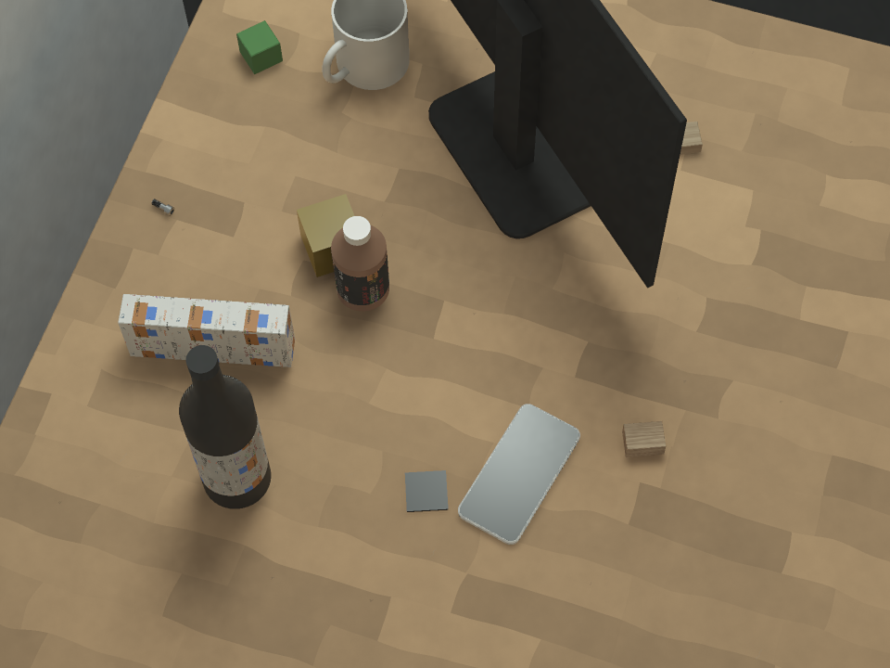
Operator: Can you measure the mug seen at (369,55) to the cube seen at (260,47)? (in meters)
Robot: about 0.14 metres
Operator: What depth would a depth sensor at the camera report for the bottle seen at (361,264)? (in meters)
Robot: about 1.99 metres
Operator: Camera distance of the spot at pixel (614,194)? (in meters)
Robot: about 1.95 metres
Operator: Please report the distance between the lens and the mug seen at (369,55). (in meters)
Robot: about 2.15 metres
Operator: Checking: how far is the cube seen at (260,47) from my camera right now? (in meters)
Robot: about 2.20 metres
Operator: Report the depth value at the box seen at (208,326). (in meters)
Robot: about 1.98 metres
